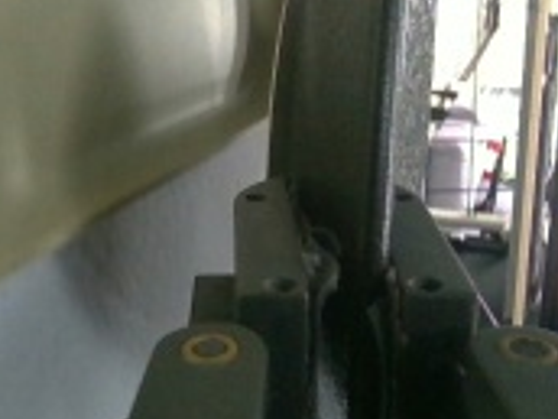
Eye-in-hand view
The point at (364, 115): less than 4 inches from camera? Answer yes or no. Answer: Yes.
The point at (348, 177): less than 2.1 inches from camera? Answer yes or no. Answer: No.
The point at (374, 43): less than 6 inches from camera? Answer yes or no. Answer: Yes.
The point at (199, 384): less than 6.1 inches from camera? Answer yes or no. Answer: Yes.
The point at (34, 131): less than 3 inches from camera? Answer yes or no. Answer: No.
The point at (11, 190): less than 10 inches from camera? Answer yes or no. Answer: Yes.
